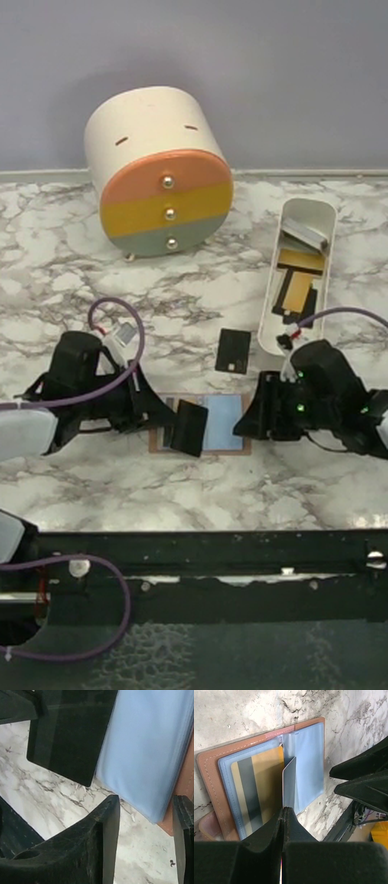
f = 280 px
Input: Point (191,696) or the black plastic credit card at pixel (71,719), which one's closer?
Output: point (191,696)
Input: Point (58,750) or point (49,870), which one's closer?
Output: point (49,870)
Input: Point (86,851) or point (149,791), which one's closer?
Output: point (86,851)
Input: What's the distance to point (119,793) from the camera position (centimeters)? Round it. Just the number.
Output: 19
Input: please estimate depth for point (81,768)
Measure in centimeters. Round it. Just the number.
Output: 21
